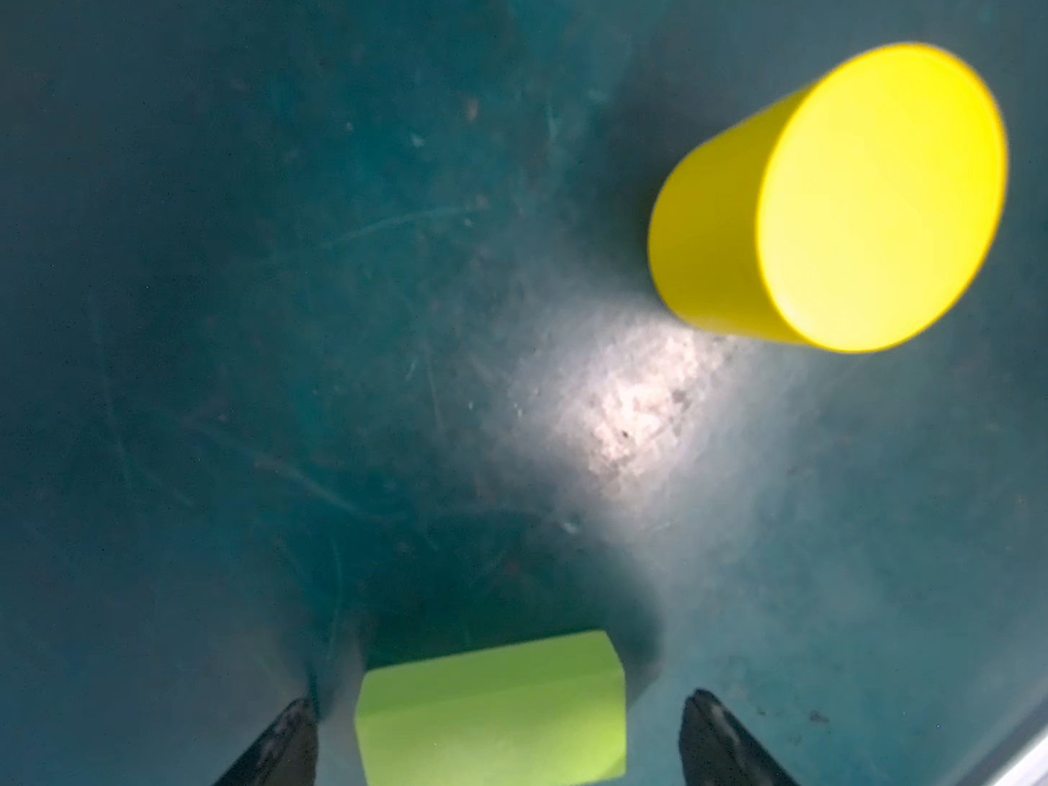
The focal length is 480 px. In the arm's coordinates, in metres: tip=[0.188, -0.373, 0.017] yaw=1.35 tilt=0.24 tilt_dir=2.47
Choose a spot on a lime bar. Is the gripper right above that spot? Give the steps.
Lime bar: at (500, 724)
Spot straight below the gripper: (496, 709)
Error right in the image: about 0.001 m
Error up in the image: about 0.001 m
Image right, in the arm's axes = (cos(yaw), sin(yaw)) = (cos(1.35), sin(1.35)) = (0.219, 0.976)
Image up, in the arm's axes = (-sin(yaw), cos(yaw)) = (-0.976, 0.219)
Move = error right * image right + error up * image up = 0.001 * (0.219, 0.976) + 0.001 * (-0.976, 0.219) = (-0.001, 0.001) m
Target = tip + move = (0.188, -0.373) + (-0.001, 0.001) = (0.187, -0.372) m
Distance to move = sqrt((-0.001)^2 + 0.001^2) = 0.001 m
Lined up (within 0.02 m)? 0.001 < 0.02, so yes
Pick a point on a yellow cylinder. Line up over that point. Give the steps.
Yellow cylinder: at (826, 220)
Spot straight below the gripper: (496, 709)
Error right in the image: about 0.034 m
Error up in the image: about 0.079 m
Image right, in the arm's axes = (cos(yaw), sin(yaw)) = (cos(1.35), sin(1.35)) = (0.219, 0.976)
Image up, in the arm's axes = (-sin(yaw), cos(yaw)) = (-0.976, 0.219)
Move = error right * image right + error up * image up = 0.034 * (0.219, 0.976) + 0.079 * (-0.976, 0.219) = (-0.070, 0.050) m
Target = tip + move = (0.188, -0.373) + (-0.070, 0.050) = (0.118, -0.323) m
Distance to move = sqrt((-0.070)^2 + 0.050^2) = 0.086 m
Lined up before the move (within 0.02 m)? 0.086 >= 0.02, so no
